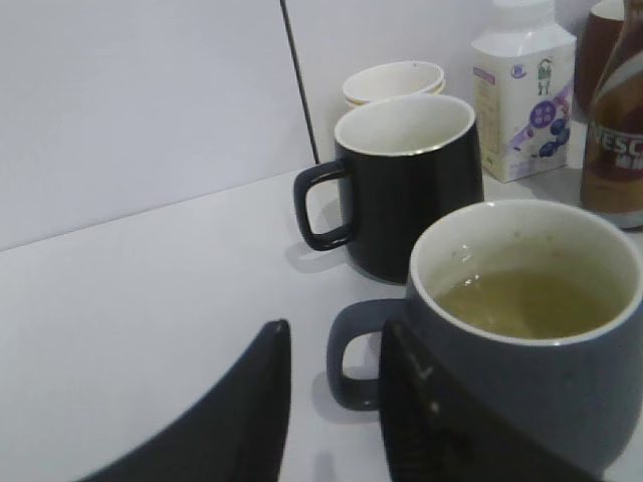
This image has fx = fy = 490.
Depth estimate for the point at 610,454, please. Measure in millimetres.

Estimated at 185 millimetres.

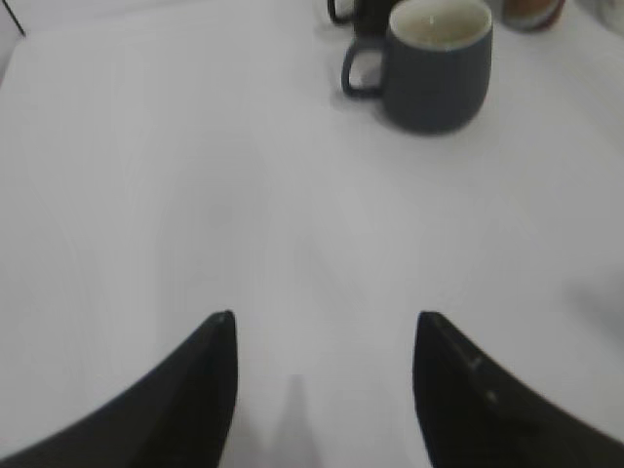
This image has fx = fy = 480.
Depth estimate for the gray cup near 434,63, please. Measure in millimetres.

Estimated at 354 millimetres.

